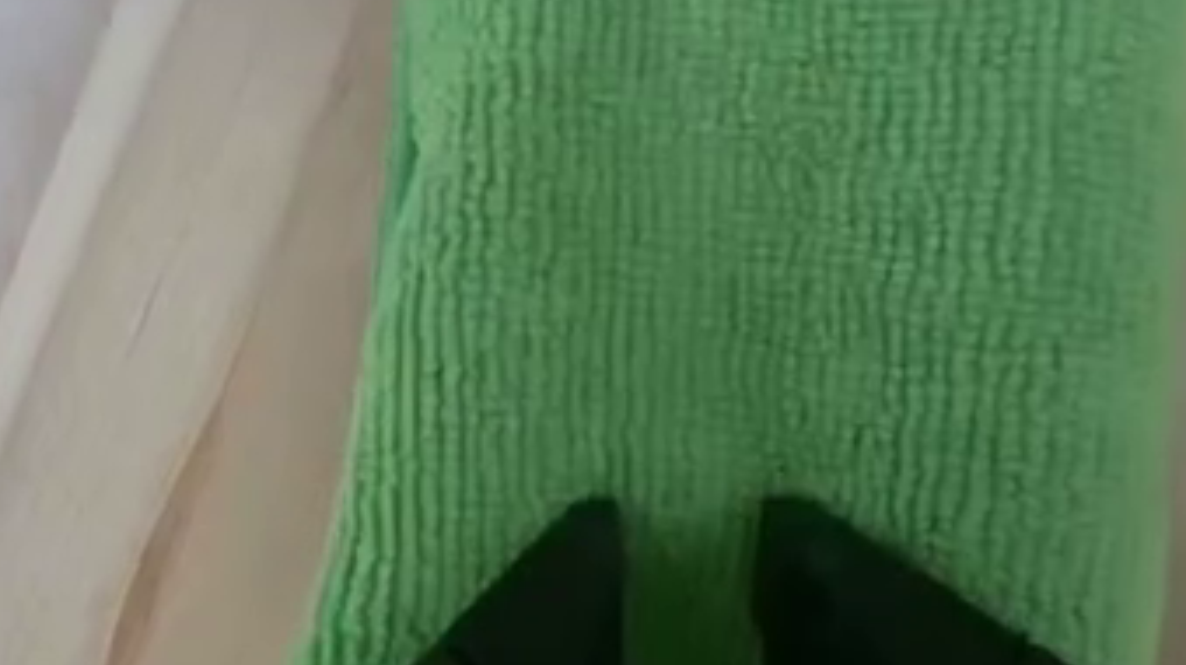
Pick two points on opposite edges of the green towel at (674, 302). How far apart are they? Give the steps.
Physical size ≈ 7.6 cm
Opposite edges: (380, 266), (1168, 365)
Size in pixels = √((1168 - 380)² + (365 - 266)²) = 794 px
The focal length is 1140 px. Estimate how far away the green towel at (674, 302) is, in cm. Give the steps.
Distance = focal length · physical size / size in pixels = 1140 · 7.6 / 794 = 10.9 cm
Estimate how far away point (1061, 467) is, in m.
0.101
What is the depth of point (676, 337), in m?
0.108
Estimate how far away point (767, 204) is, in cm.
10.9
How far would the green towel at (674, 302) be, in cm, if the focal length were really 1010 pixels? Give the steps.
Distance = focal length · physical size / size in pixels = 1010 · 7.6 / 794 = 9.7 cm
